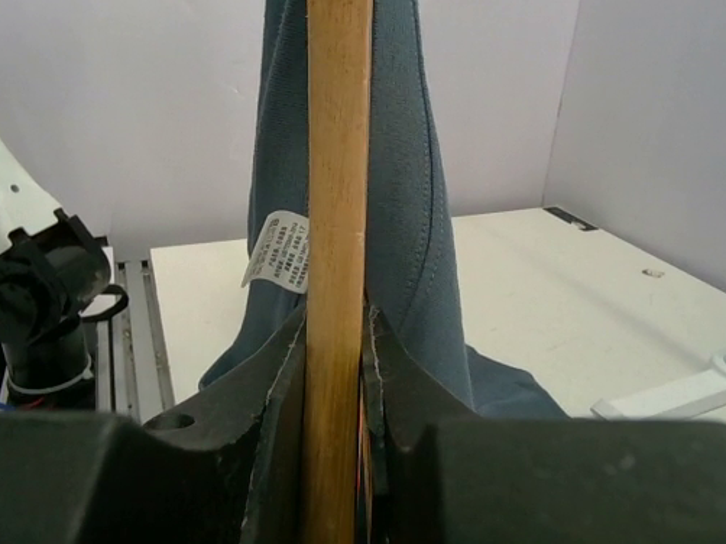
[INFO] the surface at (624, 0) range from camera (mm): 833
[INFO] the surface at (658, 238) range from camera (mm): 846
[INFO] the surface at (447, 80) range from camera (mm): 874
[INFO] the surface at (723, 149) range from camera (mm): 735
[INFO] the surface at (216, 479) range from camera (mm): 50
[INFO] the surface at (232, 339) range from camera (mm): 592
